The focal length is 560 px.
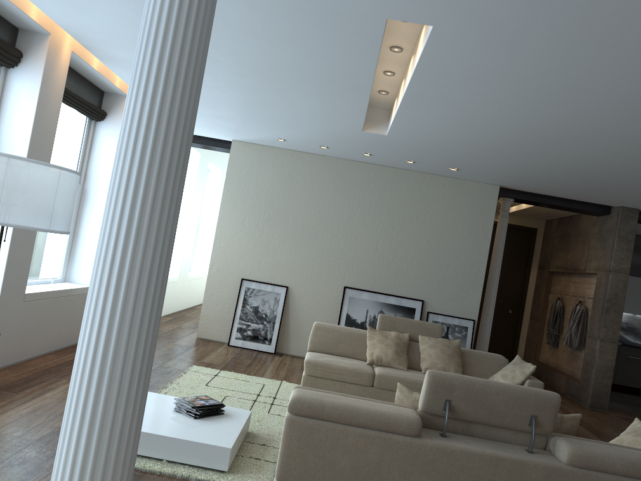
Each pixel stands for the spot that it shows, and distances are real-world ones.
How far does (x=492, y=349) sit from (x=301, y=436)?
8.87 m

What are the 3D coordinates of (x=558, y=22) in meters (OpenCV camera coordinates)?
(1.32, -1.21, 3.13)

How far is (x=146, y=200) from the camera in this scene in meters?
1.25

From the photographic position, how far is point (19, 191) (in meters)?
2.92

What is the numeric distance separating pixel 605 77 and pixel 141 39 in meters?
3.44

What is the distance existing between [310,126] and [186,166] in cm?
546

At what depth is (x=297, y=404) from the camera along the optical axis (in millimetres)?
3127

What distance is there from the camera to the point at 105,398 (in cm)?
123

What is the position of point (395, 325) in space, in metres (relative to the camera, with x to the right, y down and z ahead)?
(0.90, 1.02, 6.77)

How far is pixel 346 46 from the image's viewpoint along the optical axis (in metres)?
4.00

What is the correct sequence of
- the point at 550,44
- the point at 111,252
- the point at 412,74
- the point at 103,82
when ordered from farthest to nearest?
the point at 103,82 → the point at 412,74 → the point at 550,44 → the point at 111,252

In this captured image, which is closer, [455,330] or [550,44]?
[550,44]

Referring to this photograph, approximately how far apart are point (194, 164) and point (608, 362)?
7620 millimetres

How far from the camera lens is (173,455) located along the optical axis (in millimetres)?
3595

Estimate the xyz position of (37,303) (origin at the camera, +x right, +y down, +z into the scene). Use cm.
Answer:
(-277, 61, 550)

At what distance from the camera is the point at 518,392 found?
3259 millimetres

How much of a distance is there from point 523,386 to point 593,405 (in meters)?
5.77

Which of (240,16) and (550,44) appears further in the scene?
(240,16)

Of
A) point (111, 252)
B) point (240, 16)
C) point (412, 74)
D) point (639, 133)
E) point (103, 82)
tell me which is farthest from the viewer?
point (103, 82)

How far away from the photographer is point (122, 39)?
4.71 metres

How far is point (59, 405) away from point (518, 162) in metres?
5.40

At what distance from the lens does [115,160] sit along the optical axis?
1289mm

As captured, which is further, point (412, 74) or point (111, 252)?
point (412, 74)
